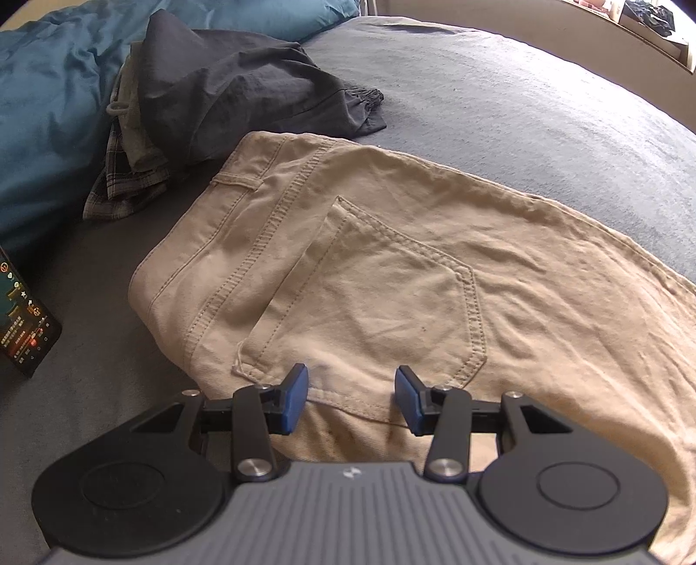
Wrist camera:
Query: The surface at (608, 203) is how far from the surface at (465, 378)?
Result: 24.9 centimeters
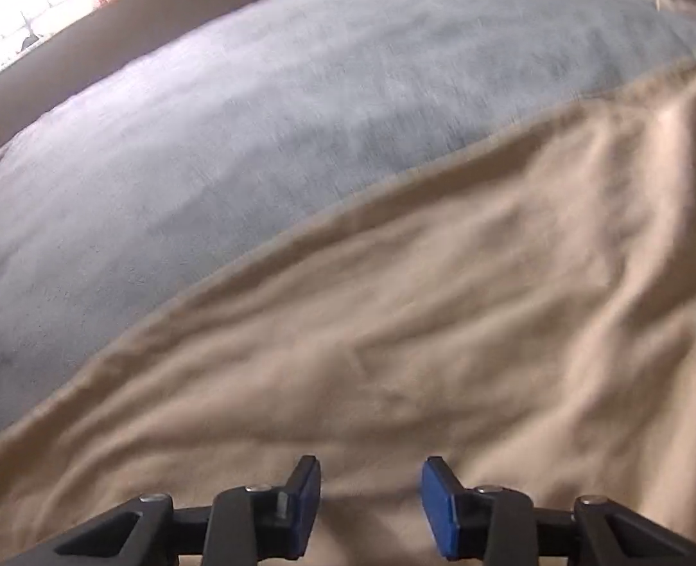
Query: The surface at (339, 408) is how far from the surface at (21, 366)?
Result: 21.7 centimeters
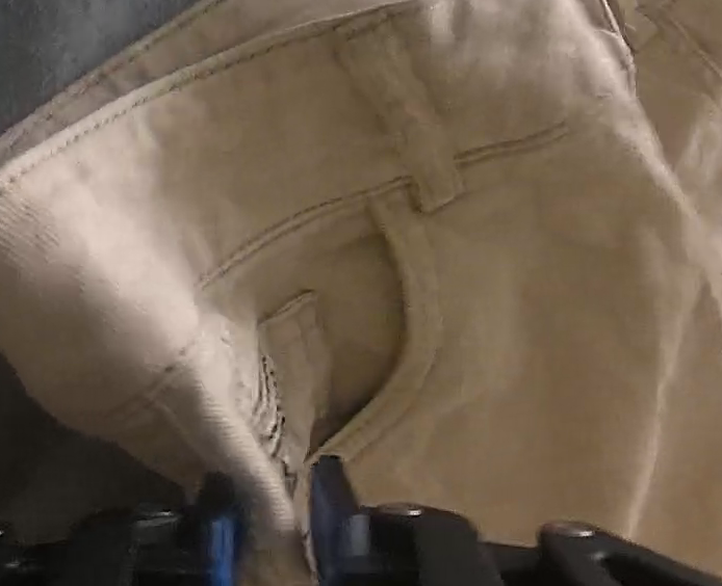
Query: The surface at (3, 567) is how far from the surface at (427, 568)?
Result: 4.8 centimeters
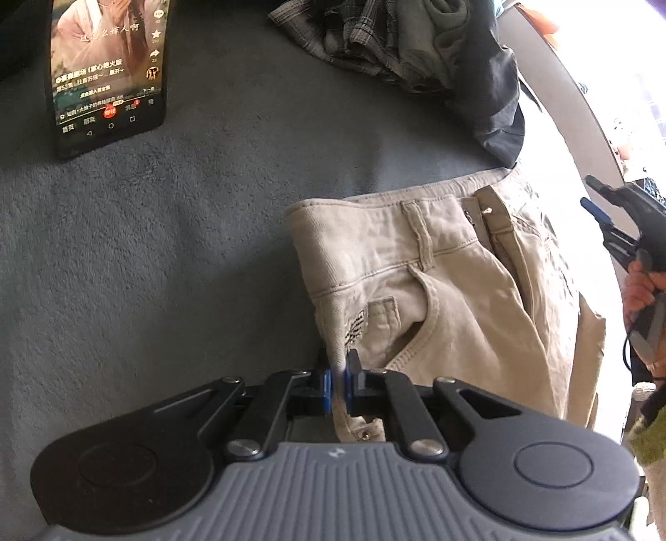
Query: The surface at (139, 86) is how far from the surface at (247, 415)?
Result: 20.0 centimeters
